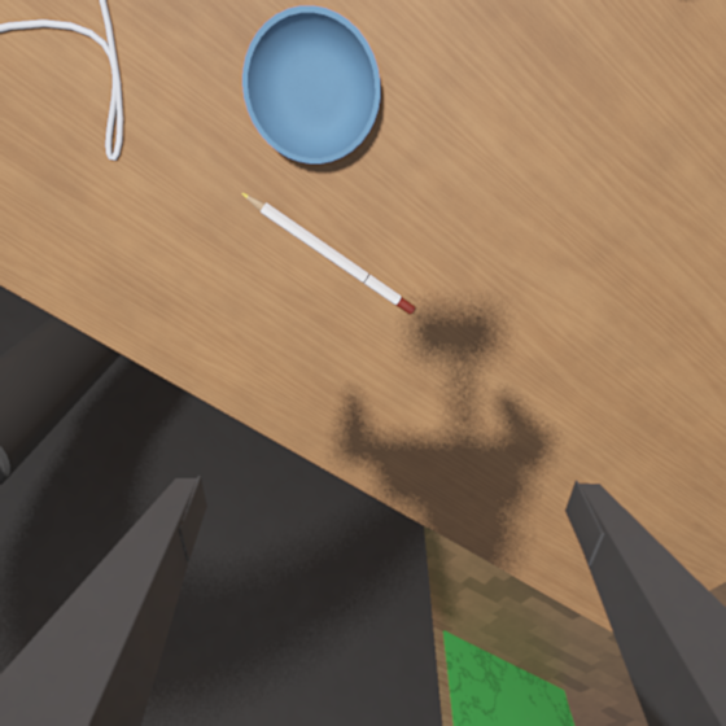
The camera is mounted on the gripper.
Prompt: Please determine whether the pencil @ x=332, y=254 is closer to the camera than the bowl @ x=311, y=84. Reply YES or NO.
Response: NO

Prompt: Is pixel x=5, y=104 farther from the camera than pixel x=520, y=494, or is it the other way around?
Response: Pixel x=520, y=494

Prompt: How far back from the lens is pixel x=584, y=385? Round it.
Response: 0.42 m

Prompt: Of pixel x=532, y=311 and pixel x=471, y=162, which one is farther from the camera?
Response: Pixel x=532, y=311

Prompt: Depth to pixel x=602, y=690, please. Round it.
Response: 2.16 m

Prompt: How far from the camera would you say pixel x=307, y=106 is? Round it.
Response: 0.31 m

